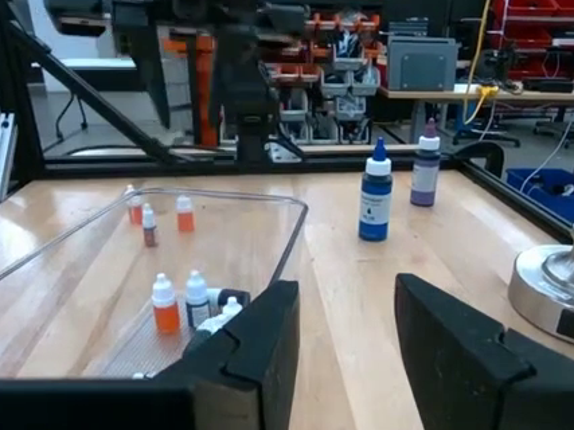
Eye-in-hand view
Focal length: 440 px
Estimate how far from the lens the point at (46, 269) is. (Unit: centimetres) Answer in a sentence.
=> The point at (46, 269) sits about 45.2 centimetres away.
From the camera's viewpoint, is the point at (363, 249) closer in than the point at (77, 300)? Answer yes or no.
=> no
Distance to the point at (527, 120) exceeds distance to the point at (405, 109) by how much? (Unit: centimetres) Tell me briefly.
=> Around 172.8 centimetres deeper.
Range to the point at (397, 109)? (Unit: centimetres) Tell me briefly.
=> About 248.0 centimetres.
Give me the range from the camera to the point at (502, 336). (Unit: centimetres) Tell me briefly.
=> Roughly 7.0 centimetres.
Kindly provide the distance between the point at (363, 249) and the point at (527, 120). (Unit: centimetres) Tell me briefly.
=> 457.1 centimetres
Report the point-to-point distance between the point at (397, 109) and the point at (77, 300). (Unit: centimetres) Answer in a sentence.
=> I'd say 234.0 centimetres.
